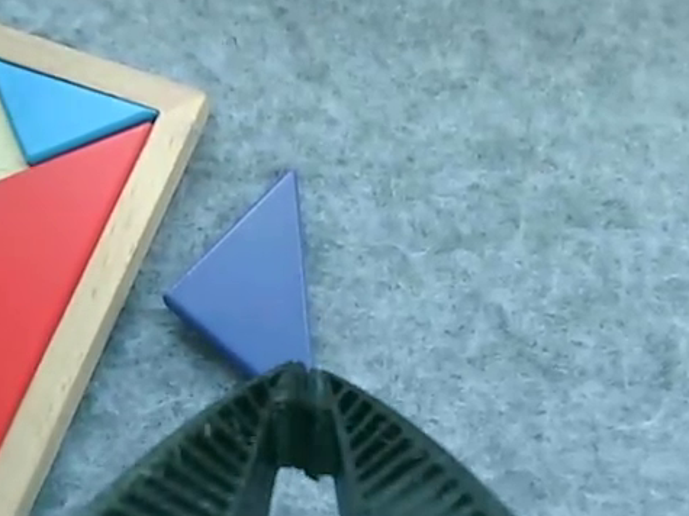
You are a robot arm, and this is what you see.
depth from camera for the dark-blue triangle located at (x=253, y=281)
Use centimeters.
15.8 centimeters.

Which is farther out, pixel (x=399, y=465) or pixel (x=213, y=206)?
Pixel (x=213, y=206).

At what distance from the camera does pixel (x=282, y=226) appear in centimeters?
16.3 centimeters.

How much distance separates the camera from pixel (x=350, y=225) in centimeters?
17.5 centimeters.

How far is pixel (x=551, y=258) from me, looking through this camera in centimeters?
17.6 centimeters.

Guess how far pixel (x=106, y=444) is from the lens. Use centimeters.
15.5 centimeters.

From where this photo was taken, how far away is pixel (x=569, y=457) in centimeters?
16.1 centimeters.

